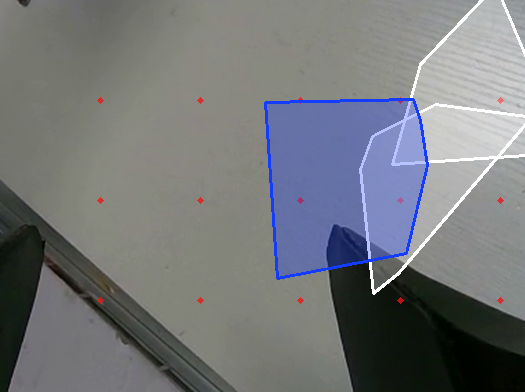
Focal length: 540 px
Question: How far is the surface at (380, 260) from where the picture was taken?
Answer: around 11.7 centimeters

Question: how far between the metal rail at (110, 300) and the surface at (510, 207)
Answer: around 27.7 centimeters

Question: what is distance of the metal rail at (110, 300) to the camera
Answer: around 40.2 centimeters

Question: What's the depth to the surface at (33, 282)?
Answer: around 13.9 centimeters

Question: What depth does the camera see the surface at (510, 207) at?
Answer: around 28.1 centimeters

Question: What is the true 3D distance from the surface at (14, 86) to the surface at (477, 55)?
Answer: around 40.2 centimeters

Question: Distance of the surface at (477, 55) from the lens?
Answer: around 29.5 centimeters

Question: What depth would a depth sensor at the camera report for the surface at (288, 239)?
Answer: around 33.7 centimeters

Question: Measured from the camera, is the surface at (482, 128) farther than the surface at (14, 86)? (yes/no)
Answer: no

